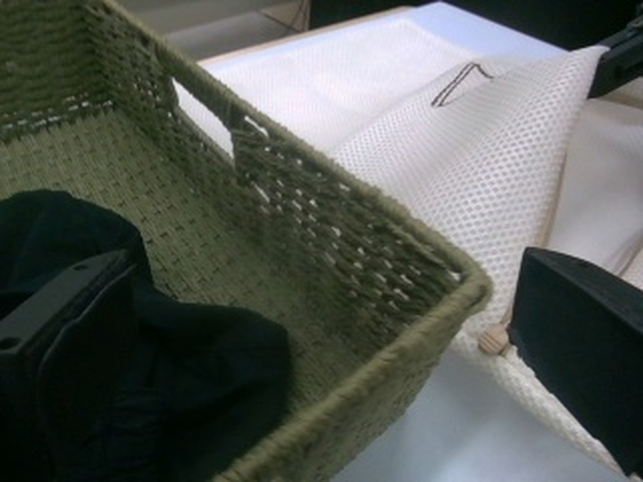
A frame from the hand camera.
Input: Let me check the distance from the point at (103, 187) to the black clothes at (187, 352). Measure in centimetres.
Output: 18.6
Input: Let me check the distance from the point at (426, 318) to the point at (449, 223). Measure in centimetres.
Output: 12.6
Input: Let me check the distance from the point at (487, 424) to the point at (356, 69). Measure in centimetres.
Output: 39.2
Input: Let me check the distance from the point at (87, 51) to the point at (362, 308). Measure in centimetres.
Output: 33.1
